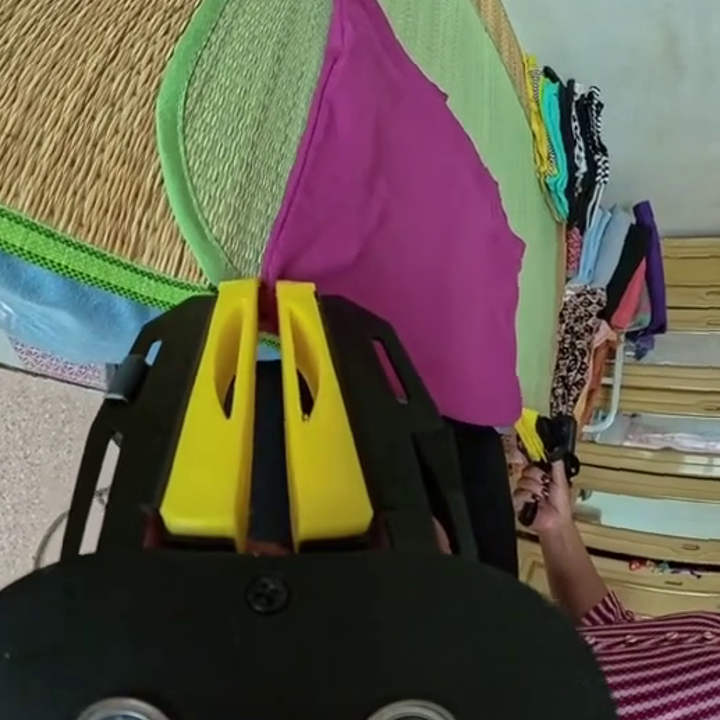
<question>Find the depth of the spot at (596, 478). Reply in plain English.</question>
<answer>Maybe 2181 millimeters.</answer>
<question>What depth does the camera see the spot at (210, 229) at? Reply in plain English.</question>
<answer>236 millimeters.</answer>
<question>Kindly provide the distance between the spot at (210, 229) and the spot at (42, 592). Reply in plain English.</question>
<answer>The distance is about 237 millimeters.</answer>
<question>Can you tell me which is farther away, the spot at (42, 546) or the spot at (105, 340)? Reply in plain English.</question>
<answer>That would be the spot at (42, 546).</answer>
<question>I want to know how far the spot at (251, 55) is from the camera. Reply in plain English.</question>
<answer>Maybe 249 millimeters.</answer>
